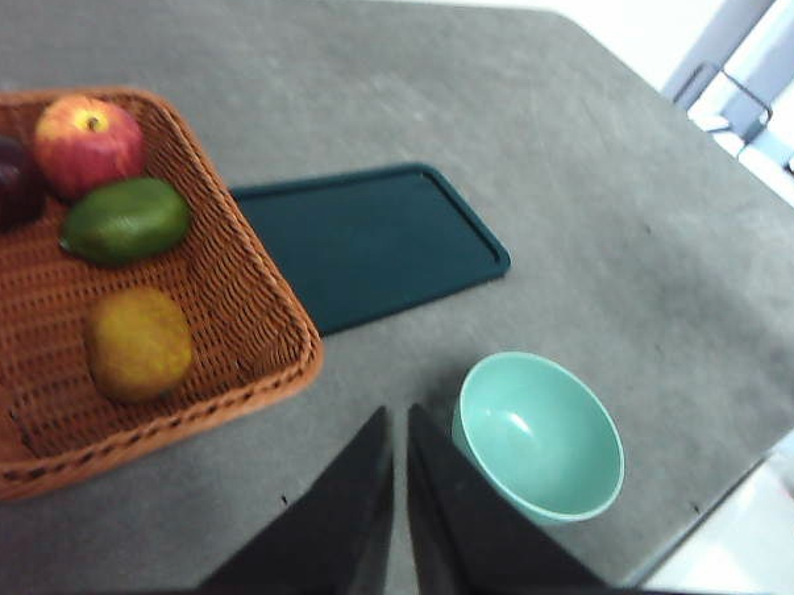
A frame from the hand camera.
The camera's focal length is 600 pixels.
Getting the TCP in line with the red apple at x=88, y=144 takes 8.2 inches left and 0.6 inches up.
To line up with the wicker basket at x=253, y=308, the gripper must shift left.
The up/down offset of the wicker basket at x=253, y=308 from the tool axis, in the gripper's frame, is 3.4 inches down.
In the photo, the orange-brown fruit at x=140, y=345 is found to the left of the gripper.
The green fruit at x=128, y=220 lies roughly 13.0 inches from the fingertips.
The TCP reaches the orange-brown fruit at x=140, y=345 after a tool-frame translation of 5.8 inches left, 3.2 inches down and 7.8 inches forward.
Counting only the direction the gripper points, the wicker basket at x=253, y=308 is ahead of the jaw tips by 10.2 inches.
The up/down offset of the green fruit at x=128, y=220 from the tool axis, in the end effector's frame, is 1.2 inches down.
